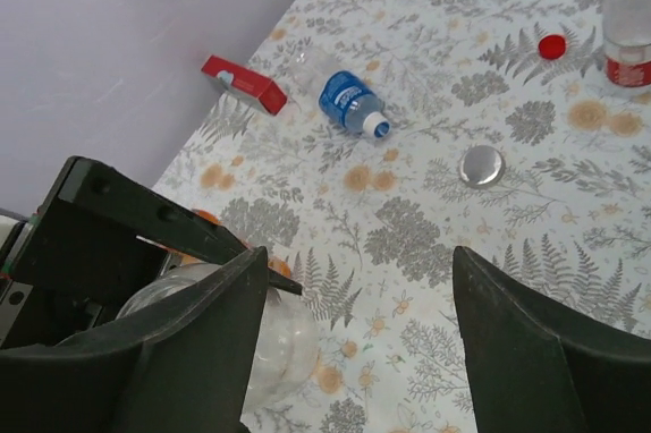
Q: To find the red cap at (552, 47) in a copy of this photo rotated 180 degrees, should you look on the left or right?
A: left
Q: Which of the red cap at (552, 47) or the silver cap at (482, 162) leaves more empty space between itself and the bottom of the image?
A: the red cap
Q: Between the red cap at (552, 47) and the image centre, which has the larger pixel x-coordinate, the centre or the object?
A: the object
